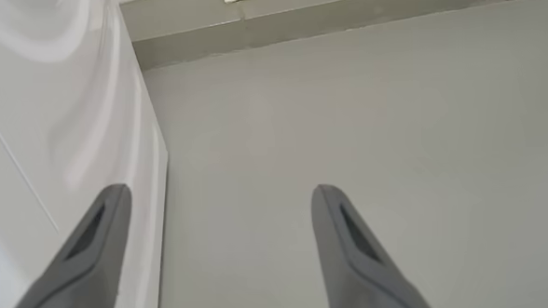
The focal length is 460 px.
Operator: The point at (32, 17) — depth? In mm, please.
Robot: 319 millimeters
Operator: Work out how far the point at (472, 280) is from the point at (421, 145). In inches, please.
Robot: 9.4 inches
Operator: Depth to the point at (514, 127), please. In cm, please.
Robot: 73.3 centimeters
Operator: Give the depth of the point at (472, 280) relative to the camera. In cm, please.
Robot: 55.1 centimeters
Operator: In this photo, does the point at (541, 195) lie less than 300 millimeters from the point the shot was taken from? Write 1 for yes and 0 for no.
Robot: 0
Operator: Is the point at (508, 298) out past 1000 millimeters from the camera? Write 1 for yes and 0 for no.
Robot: 0
